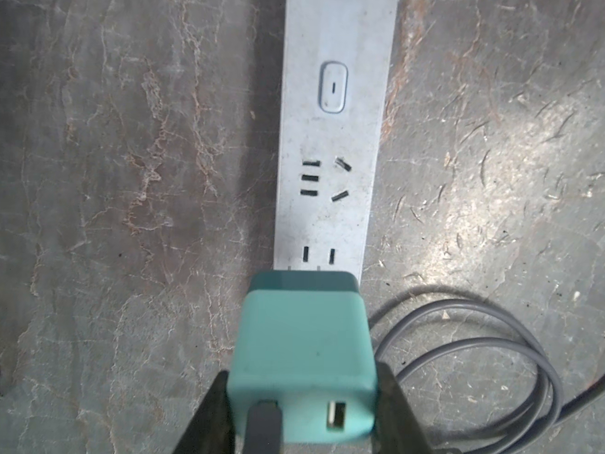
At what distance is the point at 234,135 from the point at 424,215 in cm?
11.2

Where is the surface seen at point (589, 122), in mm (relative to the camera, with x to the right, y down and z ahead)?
(146, -50, 156)

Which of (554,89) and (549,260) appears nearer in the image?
(554,89)

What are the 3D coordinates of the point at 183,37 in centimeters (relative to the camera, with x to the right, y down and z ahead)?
(-5.8, -8.7, 14.6)

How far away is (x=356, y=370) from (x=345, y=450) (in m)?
0.189

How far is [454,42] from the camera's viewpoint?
14.6cm

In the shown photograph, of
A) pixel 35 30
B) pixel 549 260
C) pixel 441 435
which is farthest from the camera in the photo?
pixel 441 435

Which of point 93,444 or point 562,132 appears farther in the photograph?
point 93,444

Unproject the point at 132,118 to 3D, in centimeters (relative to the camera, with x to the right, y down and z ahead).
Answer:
(-8.9, -5.3, 15.8)

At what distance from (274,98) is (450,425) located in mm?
232

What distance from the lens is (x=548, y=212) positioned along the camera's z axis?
0.562 ft

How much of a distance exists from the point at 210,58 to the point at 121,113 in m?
0.054

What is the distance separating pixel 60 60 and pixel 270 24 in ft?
0.352

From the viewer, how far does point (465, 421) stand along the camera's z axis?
0.715 ft

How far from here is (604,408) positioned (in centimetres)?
21.2

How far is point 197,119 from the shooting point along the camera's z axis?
0.158 meters

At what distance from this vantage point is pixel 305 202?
143mm

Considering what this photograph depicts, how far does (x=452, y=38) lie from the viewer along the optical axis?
14.5 cm

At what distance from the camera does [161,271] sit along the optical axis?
0.610 feet

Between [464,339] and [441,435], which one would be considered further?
[441,435]

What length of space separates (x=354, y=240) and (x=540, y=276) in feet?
0.398

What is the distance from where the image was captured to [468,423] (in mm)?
219

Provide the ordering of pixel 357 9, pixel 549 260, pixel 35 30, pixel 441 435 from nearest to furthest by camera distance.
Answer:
pixel 357 9, pixel 35 30, pixel 549 260, pixel 441 435
